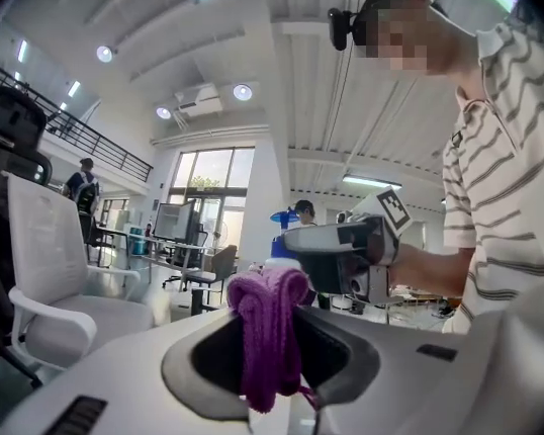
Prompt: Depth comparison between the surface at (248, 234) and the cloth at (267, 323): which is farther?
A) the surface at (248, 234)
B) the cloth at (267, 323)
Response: A

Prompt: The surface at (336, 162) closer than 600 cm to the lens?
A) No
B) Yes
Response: B

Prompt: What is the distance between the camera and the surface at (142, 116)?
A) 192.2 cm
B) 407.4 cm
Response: B

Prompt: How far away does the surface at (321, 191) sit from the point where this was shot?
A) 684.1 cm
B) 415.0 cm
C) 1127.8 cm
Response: B

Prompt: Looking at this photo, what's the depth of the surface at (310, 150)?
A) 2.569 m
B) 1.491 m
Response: A

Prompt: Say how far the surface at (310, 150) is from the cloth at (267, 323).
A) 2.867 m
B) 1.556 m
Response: A

